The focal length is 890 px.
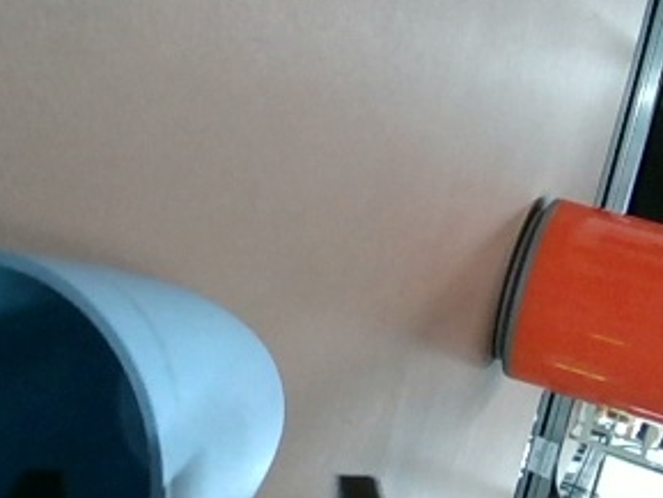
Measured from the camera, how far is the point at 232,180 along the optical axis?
0.302 metres

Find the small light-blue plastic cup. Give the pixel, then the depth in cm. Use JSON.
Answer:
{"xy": [30, 448], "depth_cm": 21.3}

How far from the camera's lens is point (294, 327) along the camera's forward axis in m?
0.387

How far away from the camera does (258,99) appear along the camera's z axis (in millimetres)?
304

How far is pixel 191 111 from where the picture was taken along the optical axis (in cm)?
26.7

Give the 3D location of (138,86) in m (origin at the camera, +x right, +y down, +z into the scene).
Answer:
(-0.053, -0.045, 0.239)

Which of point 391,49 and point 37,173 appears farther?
point 391,49

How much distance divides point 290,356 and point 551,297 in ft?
1.445

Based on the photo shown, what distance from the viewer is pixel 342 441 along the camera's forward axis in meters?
0.490

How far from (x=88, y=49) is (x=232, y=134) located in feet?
0.274

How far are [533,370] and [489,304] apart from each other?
0.094 meters

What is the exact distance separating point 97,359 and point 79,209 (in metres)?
0.040

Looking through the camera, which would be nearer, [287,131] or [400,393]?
[287,131]

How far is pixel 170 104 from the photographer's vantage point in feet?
0.840

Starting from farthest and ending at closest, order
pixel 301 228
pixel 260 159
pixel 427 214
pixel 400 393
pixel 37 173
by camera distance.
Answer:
pixel 400 393 > pixel 427 214 > pixel 301 228 > pixel 260 159 > pixel 37 173

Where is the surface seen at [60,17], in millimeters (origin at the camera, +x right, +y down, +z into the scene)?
(-64, -55, 204)

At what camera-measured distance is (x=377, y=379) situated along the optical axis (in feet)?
1.707

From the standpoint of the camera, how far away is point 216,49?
0.888ft
